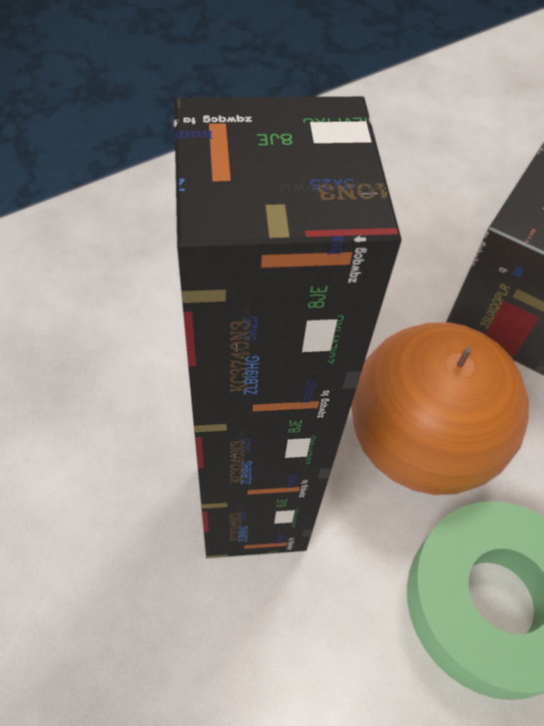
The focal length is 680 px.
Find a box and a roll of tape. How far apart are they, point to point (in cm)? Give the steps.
Box: pixel (276, 301), depth ≈ 13.8 cm
Roll of tape: pixel (455, 612), depth ≈ 25.3 cm
Difference in the image plane ≈ 12.5 cm
Depth difference = 25.3 - 13.8 = 11.5 cm
Distance = sqrt(difference in the image plane^2 + depth difference^2) = sqrt(12.5^2 + 11.5^2) = 17.0 cm
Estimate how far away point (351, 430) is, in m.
0.31
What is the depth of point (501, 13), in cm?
202.3
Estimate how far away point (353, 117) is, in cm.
14.4
